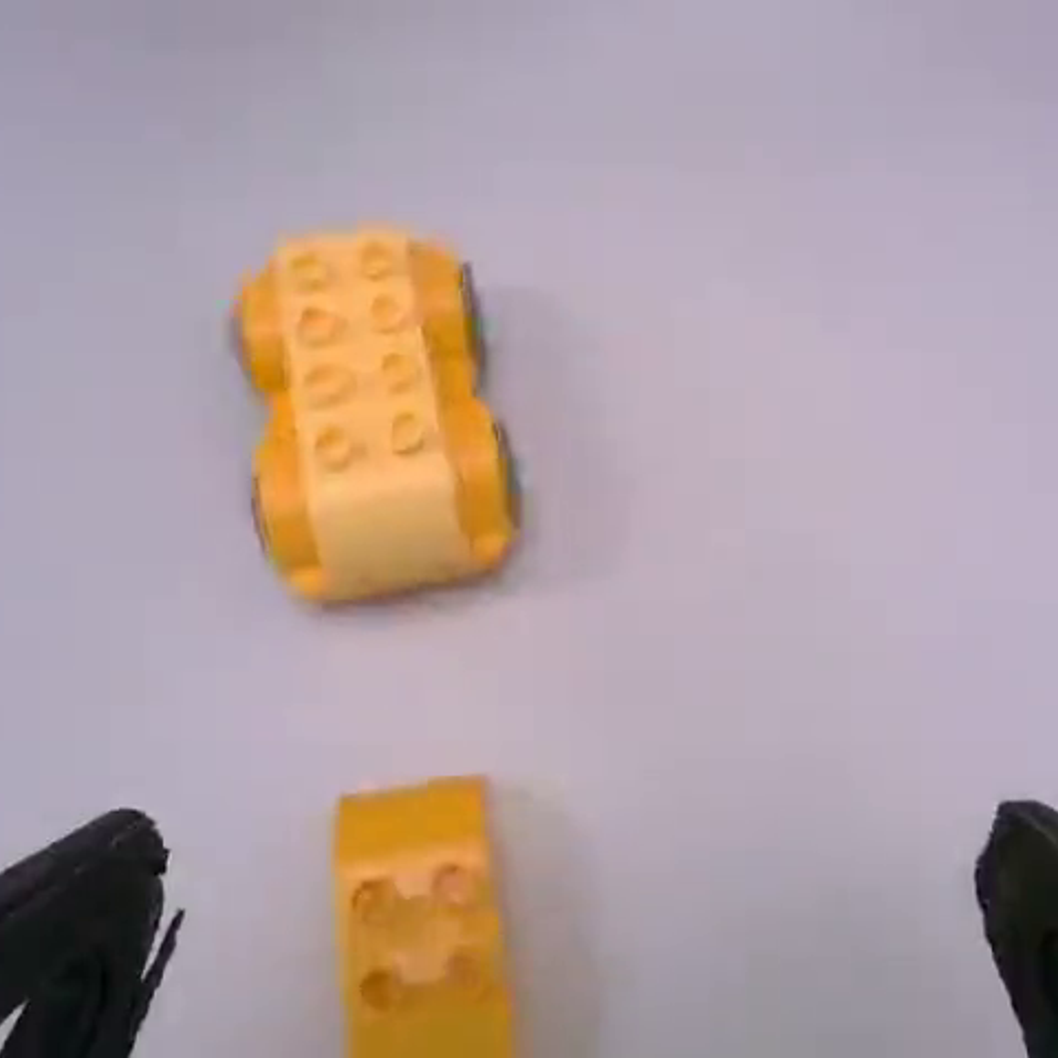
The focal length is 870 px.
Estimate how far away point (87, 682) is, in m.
0.211
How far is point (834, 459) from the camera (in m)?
0.245
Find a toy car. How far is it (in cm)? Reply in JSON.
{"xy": [375, 406], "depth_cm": 19.8}
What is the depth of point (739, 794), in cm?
20.9
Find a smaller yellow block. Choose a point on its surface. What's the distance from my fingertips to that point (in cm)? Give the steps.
Where the fingertips would meet: at (577, 856), depth ~ 9.5 cm
Smaller yellow block: at (422, 918), depth ~ 15.9 cm
Ahead = object depth - fingertip depth = 15.9 - 9.5 = 6.4 cm
Right of the fingertips ~ -2.8 cm
Down from the fingertips ~ 3.5 cm
Distance = sqrt(ahead**2 + right**2 + down**2) = sqrt(6.4**2 + (-2.8)**2 + 3.5**2) = 7.8 cm
